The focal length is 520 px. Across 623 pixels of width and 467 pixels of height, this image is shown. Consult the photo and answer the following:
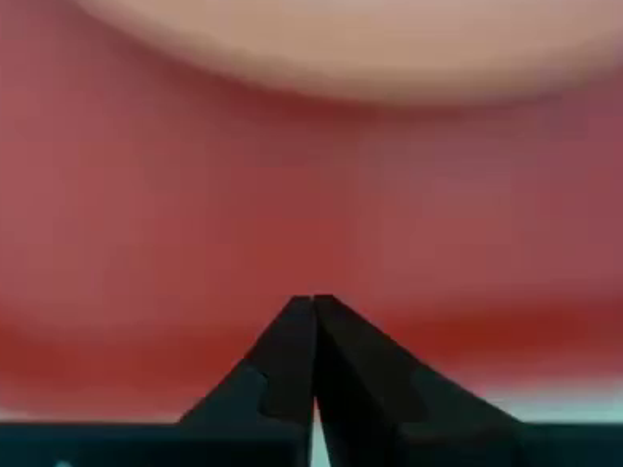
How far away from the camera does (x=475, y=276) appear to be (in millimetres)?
145

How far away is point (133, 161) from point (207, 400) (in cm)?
8.9

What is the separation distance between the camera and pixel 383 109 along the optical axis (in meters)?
0.14

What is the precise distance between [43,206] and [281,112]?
0.228 feet

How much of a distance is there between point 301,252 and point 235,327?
0.03 meters

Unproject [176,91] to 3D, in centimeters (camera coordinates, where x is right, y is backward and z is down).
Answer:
(-3.6, -13.4, -3.8)

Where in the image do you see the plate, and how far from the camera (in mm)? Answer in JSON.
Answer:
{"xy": [386, 2], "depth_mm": 131}

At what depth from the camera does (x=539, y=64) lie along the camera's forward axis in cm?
13.8

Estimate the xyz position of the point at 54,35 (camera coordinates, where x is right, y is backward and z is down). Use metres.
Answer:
(-0.068, -0.130, -0.053)

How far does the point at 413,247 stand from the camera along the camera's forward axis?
5.62 inches

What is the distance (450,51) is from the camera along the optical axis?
134 mm

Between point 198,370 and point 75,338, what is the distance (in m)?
0.04

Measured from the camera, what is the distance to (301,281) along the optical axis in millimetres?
141

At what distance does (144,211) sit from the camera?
136 millimetres

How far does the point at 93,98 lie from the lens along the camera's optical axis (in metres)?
0.13
